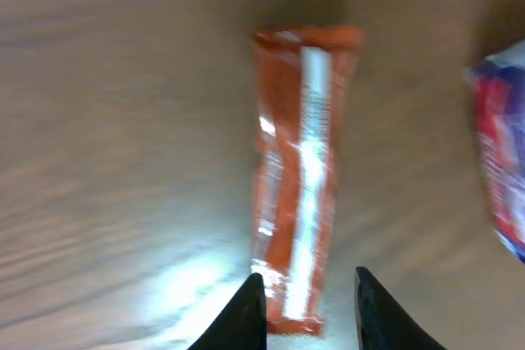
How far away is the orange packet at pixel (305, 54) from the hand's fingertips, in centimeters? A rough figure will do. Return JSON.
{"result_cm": 11}
